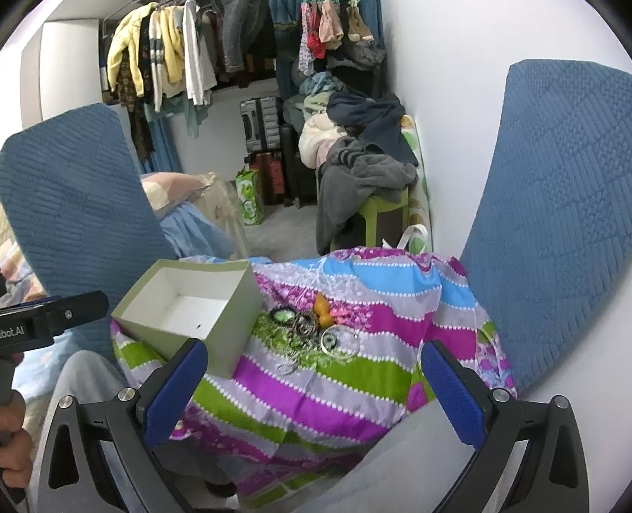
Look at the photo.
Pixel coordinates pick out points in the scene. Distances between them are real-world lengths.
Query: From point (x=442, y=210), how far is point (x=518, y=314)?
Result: Point (x=442, y=210) and point (x=518, y=314) are 60.2 centimeters apart.
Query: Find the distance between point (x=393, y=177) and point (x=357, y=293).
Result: The straight-line distance between point (x=393, y=177) and point (x=357, y=293) is 47.1 centimeters.
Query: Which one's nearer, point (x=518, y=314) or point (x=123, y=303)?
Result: Between point (x=518, y=314) and point (x=123, y=303), the one closer to the camera is point (x=518, y=314).
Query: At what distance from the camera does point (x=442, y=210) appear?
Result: The estimated depth of point (x=442, y=210) from the camera is 83.1 centimeters.
